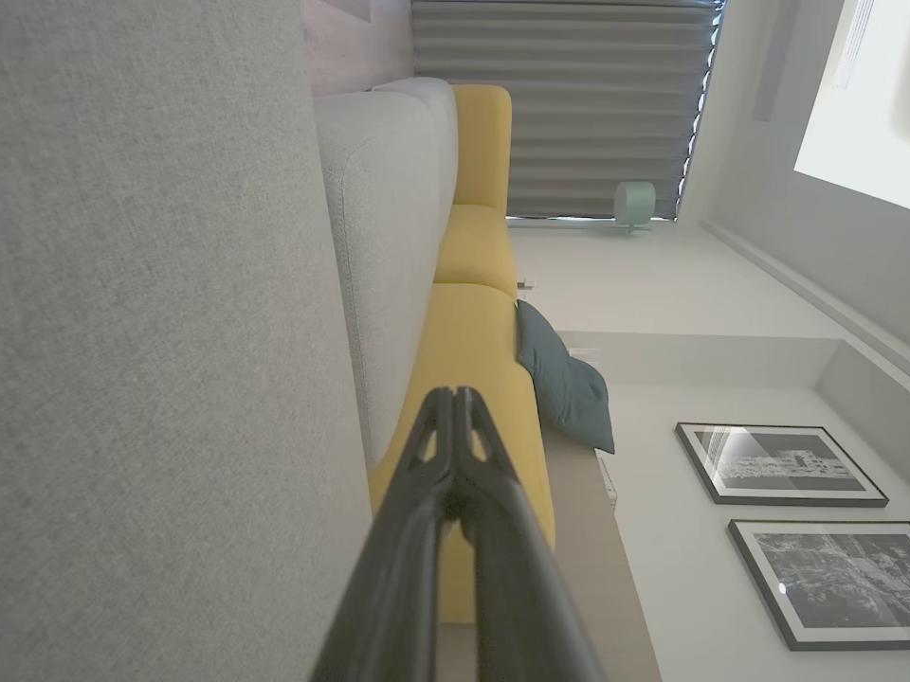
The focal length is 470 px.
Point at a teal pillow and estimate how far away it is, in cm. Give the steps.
Position in the image: (564, 383)
Opposite edges: (538, 311), (590, 447)
Apparent span = sqrt((590 - 538)^2 + (447 - 311)^2) = 146 px
Real span ≈ 47.9 cm
Depth = focal length * real span / apparent span = 470 * 47.9 / 146 = 154.2 cm
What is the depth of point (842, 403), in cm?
199.8
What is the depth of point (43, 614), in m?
0.135
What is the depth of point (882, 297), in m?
2.109
